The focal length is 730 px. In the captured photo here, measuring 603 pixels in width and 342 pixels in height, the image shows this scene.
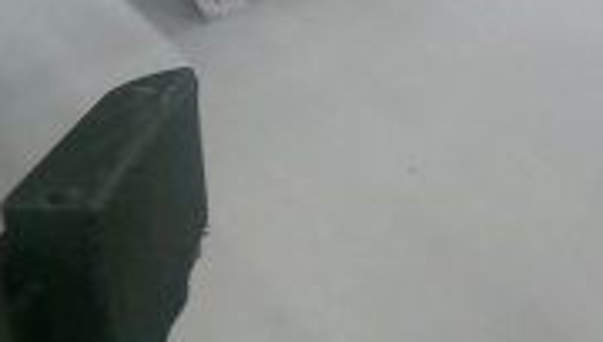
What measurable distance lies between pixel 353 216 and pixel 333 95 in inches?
2.40

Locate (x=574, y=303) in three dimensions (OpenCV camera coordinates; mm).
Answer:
(83, 40, 215)

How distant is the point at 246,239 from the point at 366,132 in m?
0.062

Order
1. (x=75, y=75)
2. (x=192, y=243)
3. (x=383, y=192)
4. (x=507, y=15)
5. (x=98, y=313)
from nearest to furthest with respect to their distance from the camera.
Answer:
(x=98, y=313), (x=192, y=243), (x=383, y=192), (x=507, y=15), (x=75, y=75)

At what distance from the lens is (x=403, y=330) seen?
0.221 m

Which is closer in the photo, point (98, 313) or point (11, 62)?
point (98, 313)

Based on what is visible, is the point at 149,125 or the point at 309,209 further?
the point at 309,209

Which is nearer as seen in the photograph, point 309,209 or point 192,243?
point 192,243

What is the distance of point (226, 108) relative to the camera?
0.977 feet

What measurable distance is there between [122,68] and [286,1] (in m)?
0.079

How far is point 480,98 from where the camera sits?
276mm

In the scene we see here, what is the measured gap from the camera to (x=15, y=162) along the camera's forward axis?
29.9cm

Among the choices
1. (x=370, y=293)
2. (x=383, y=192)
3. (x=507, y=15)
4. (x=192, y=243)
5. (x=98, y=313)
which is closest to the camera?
(x=98, y=313)

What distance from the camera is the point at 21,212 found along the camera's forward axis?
76 mm

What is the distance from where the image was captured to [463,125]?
27.0 cm

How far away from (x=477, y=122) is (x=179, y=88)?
18.8cm

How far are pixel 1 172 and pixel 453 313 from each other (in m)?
0.184

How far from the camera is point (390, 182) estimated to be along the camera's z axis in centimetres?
25.8

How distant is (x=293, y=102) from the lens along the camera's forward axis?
0.294 metres

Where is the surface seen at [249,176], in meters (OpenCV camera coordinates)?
(-0.018, 0.002, 0.272)

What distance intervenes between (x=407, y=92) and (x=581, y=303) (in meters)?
0.110

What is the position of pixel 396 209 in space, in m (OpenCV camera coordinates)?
(0.033, 0.013, 0.250)

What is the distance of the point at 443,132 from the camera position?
269 mm
